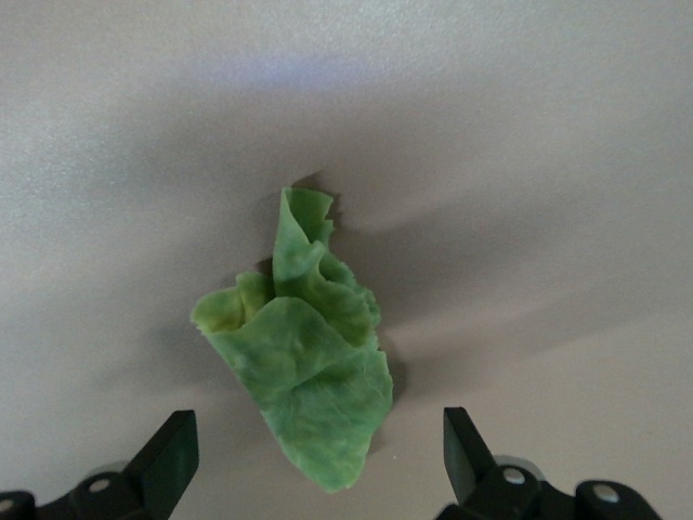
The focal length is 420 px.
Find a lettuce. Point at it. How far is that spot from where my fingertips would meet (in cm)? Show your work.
Where the fingertips would meet: pixel (321, 414), depth ~ 16.4 cm
Lettuce: pixel (295, 330), depth ~ 14.8 cm
Ahead = object depth - fingertip depth = 14.8 - 16.4 = -1.6 cm
Right of the fingertips ~ -0.8 cm
Down from the fingertips ~ -3.5 cm
Straight-line distance = sqrt(ahead**2 + right**2 + down**2) = sqrt((-1.6)**2 + (-0.8)**2 + (-3.5)**2) = 3.9 cm
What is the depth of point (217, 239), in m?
0.162
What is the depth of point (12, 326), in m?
0.179
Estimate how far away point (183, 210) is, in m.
0.157
